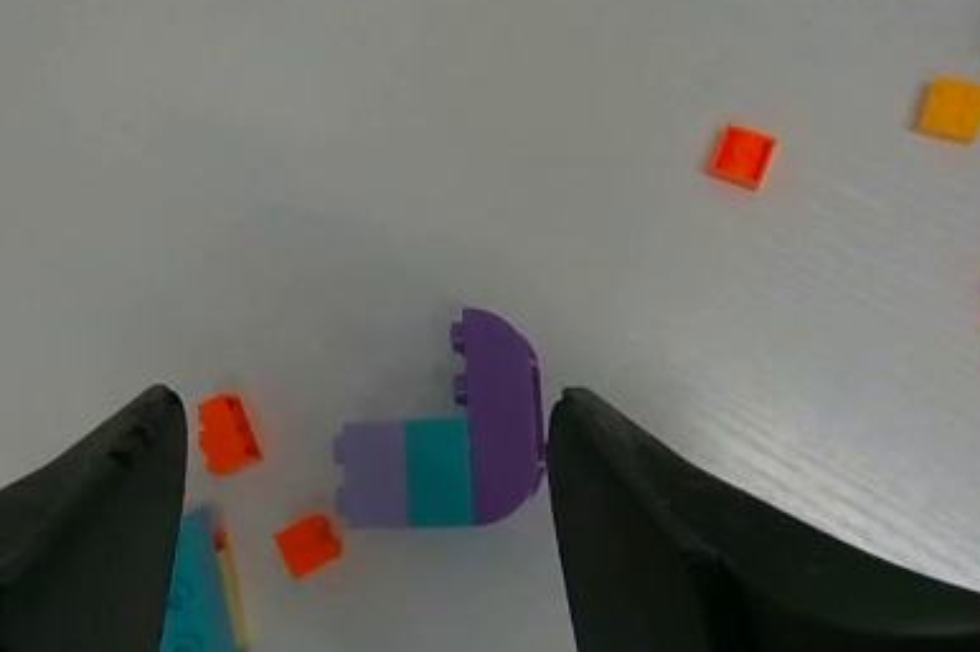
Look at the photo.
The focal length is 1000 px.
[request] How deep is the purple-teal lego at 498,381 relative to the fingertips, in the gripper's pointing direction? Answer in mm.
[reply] Approx. 83 mm.
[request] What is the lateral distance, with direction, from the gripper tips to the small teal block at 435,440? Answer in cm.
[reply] I'd say 1.9 cm to the right.
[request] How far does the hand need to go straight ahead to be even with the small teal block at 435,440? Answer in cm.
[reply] About 7.1 cm.
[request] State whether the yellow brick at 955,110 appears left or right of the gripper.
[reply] Right, no doubt.
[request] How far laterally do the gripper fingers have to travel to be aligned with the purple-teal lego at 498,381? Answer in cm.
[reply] I'd say 3.8 cm to the right.
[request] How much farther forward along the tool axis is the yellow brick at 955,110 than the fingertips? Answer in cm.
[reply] Something like 14.4 cm.
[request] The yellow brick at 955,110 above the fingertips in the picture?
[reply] Yes.
